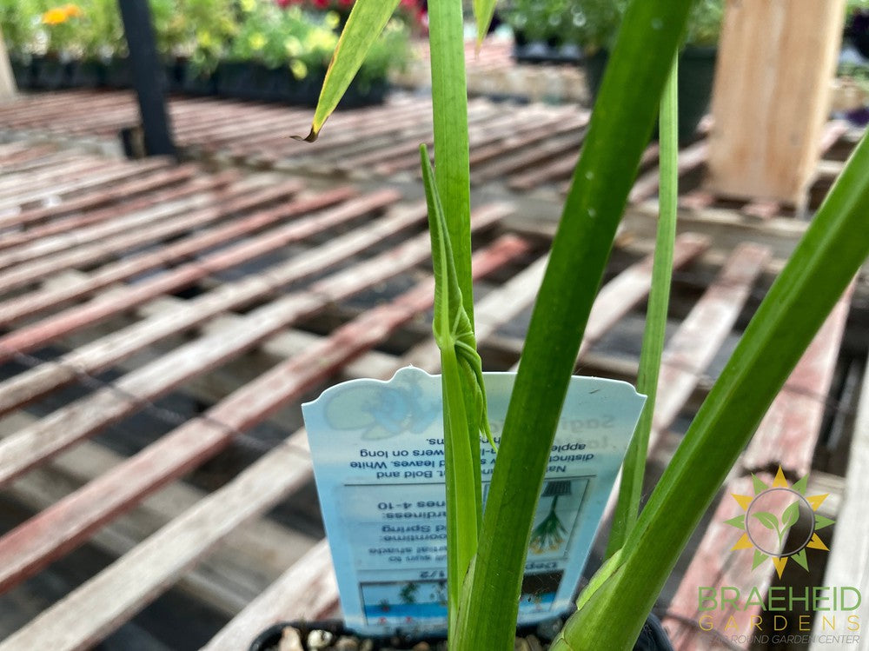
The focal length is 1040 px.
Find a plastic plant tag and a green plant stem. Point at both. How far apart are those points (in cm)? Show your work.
Plastic plant tag: at (412, 500), depth ≈ 22.2 cm
Green plant stem: at (652, 317), depth ≈ 20.2 cm
Offset in the image plane ≈ 6.1 cm
Depth offset = 22.2 − 20.2 = 2.0 cm
Straight-line distance = √(offset in the image plane² + depth offset²) = √(6.1² + 2.0²) = 6.4 cm
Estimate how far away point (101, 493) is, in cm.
32.2
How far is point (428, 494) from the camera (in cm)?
22.1
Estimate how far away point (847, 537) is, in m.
0.301
